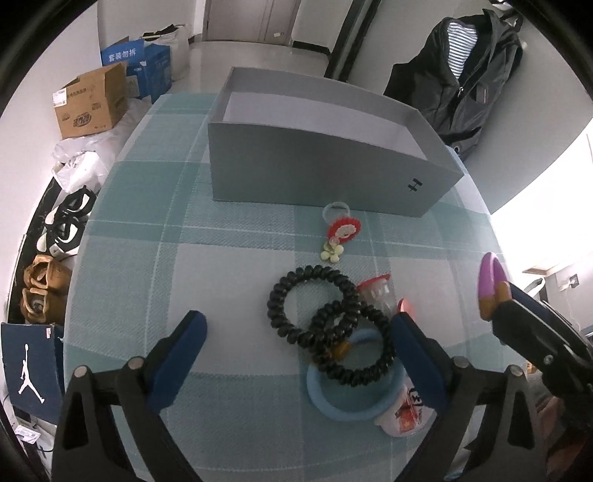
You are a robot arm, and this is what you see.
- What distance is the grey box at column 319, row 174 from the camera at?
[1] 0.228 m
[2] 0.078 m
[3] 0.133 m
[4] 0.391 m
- [3] 0.133 m
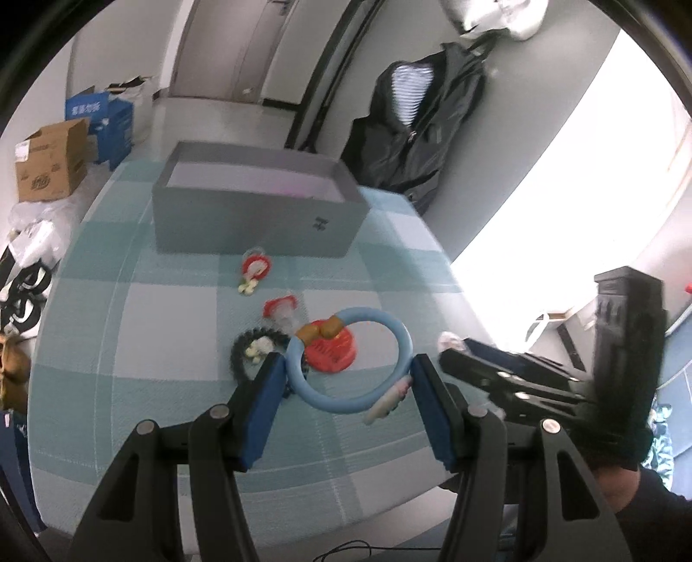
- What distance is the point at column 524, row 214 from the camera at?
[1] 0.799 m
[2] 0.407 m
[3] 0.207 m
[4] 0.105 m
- [2] 0.407 m
